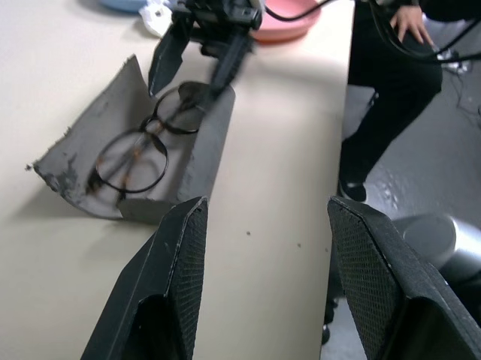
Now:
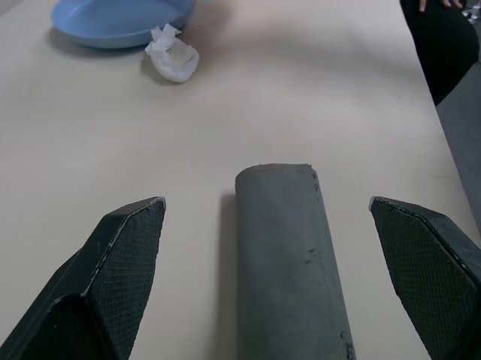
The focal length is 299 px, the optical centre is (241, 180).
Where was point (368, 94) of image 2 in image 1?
[300, 64]
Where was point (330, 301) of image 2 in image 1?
[208, 144]
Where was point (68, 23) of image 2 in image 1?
out of view
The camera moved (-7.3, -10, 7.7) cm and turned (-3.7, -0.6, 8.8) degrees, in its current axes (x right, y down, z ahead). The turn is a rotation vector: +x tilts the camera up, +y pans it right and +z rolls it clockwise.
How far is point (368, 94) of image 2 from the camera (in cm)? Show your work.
In image 1: (300, 64)
Lens distortion: small
Without the rotation = (300, 64) rotated by (3.7, 0.6, -8.8) degrees = (284, 33)
Disparity in x = 284 - 368 = -84 px
Pixels from centre = 284 - 241 = 43 px
Depth = (focal length * move right - pixels from centre * move ahead) / disparity = (299 * (-7.3) - 43 * 7.7) / (-84) = (-2182.7 - 331.1) / (-84) = -2513.8 / (-84) = 29.9 cm
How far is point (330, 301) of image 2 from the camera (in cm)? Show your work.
In image 1: (208, 144)
Lens distortion: small
Without the rotation = (208, 144) rotated by (3.7, 0.6, -8.8) degrees = (204, 130)
Disparity in y = 130 - 301 = -171 px
Pixels from centre = 130 - 180 = -50 px
Depth = (focal length * move down - pixels from centre * move ahead) / disparity = (299 * (-10) - (-50) * 7.7) / (-171) = (-2990 - (-385)) / (-171) = -2605 / (-171) = 15.2 cm
